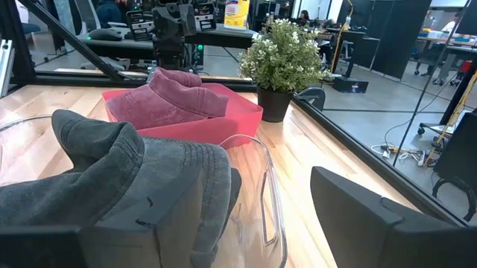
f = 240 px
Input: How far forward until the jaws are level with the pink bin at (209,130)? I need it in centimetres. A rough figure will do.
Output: 28
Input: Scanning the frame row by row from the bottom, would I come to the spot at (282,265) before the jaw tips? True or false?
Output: True.
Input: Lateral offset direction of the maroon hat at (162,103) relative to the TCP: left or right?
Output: left
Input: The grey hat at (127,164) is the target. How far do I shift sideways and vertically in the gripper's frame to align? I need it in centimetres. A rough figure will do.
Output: left: 9, then down: 3
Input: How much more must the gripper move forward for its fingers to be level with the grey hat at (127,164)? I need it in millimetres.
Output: 69
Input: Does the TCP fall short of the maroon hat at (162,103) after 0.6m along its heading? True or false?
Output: False.
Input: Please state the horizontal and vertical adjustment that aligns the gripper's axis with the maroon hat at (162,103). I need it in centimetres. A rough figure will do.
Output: left: 13, then down: 3
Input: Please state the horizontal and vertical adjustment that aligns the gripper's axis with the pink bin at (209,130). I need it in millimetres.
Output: left: 56, then down: 76
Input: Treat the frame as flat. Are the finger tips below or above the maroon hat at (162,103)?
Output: Below.
